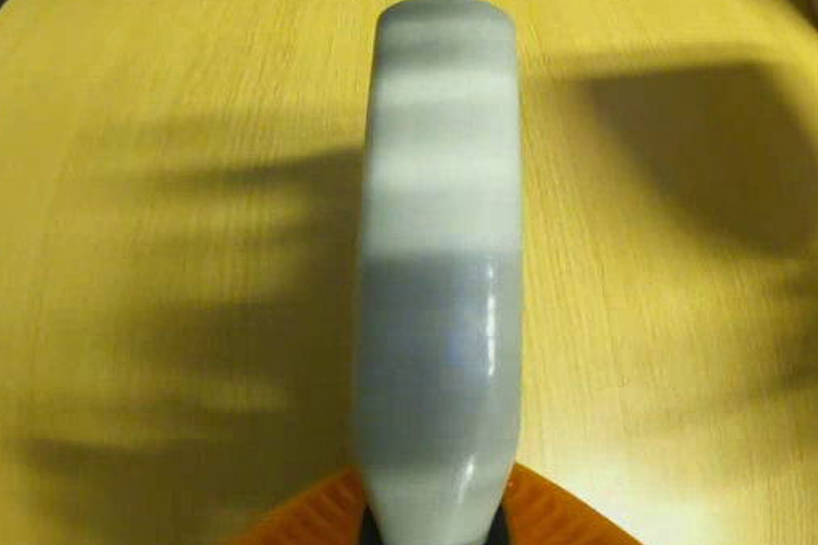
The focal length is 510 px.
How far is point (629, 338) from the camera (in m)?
0.20
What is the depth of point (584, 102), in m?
0.25
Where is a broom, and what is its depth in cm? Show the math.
Position in the image: (439, 285)
Opposite edges: (353, 396), (520, 398)
Size in pixels = √((520 − 353)² + (398 − 396)²) = 167 px
True size ≈ 3.5 cm
Depth = focal length × true size / size in pixels = 510 × 3.5 / 167 = 10.7 cm
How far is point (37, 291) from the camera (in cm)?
18.8
